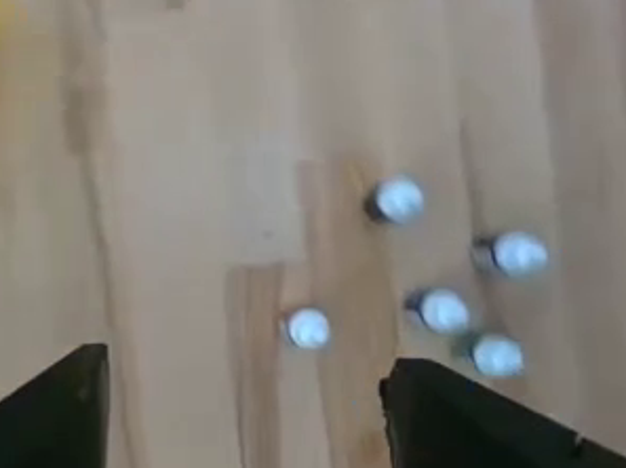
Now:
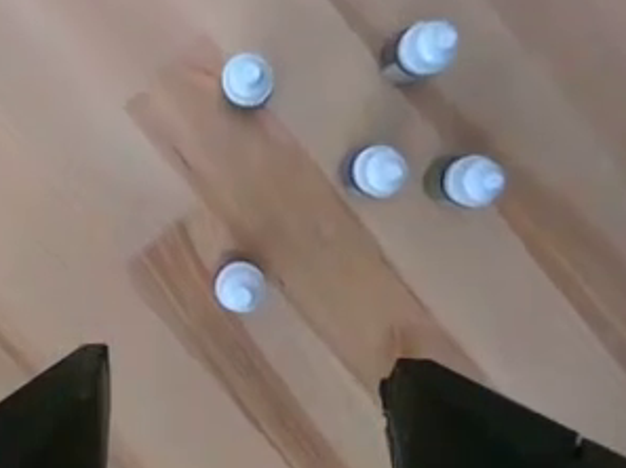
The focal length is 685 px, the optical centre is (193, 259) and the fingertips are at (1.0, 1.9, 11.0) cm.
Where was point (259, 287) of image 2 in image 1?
[328, 334]
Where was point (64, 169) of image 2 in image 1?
[228, 177]
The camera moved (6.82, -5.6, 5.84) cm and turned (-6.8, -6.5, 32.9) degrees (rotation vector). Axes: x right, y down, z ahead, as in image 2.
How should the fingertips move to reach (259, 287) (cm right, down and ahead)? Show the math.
Same point in image 1: (328, 334)
Lens distortion: small
With the camera's turn undone = (328, 334) rotated by (6.8, 6.5, -32.9) degrees = (404, 148)
Shift in x = 404 − 259 = 145 px
Pixels from centre = 404 − 193 = 211 px
Depth = (focal length × move right − pixels from centre × move ahead) / shift = (685 × 6.82 − 211 × 5.84) / 145 = (4671.7 − 1232.24) / 145 = 3439.46 / 145 = 23.7 cm
Right of the camera = (x − centre x) × depth / focal length = (259 − 193) × 23.7 / 685 = 2.3 cm
Down from the camera = (y − centre y) × depth / focal length = (287 − 259) × 23.7 / 685 = 1.0 cm
From the fingertips = (right, down, depth) − fingertips = (2.3, 1.0, 23.7) − (1.0, 1.9, 11.0) = (1.3, -0.9, 12.7) cm
Is that point where the fingertips would close? no
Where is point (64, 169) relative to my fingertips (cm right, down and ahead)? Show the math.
Same point in image 1: (228, 177)
Lens distortion: small
With the camera's turn undone = (228, 177) rotated by (6.8, 6.5, -32.9) degrees = (229, 68)
Shift in x = 229 − 64 = 165 px
Pixels from centre = 229 − 193 = 36 px
Depth = (focal length × move right − pixels from centre × move ahead) / shift = (685 × 6.82 − 36 × 5.84) / 165 = (4671.7 − 210.24) / 165 = 4461.46 / 165 = 27.0 cm
Right of the camera = (x − centre x) × depth / focal length = (64 − 193) × 27.0 / 685 = -5.1 cm
Down from the camera = (y − centre y) × depth / focal length = (169 − 259) × 27.0 / 685 = -3.5 cm
From the fingertips = (right, down, depth) − fingertips = (-5.1, -3.5, 27.0) − (1.0, 1.9, 11.0) = (-6.1, -5.4, 16.0) cm
Is that point where the fingertips would close? no
